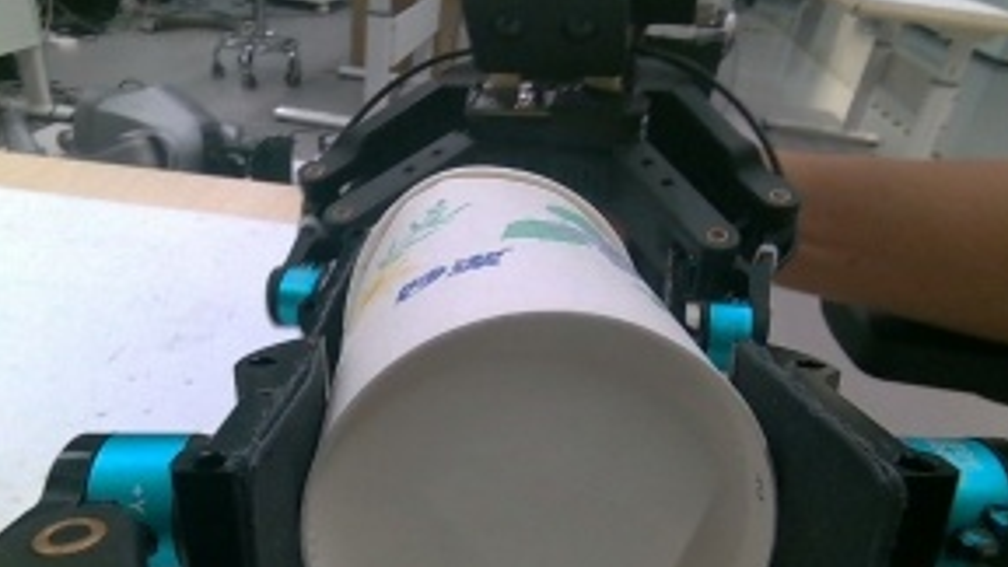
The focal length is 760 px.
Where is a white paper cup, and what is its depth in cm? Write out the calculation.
Location: (537, 491)
Edge pixels: (330, 412), (770, 511)
Size in the image = √((770 - 330)² + (511 - 412)²) = 451 px
Real size ≈ 5.0 cm
Distance from the camera = focal length · real size / size in the image = 760 · 5.0 / 451 = 8.4 cm
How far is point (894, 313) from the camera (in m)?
0.347
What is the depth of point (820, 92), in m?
3.480
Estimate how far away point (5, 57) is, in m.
2.581
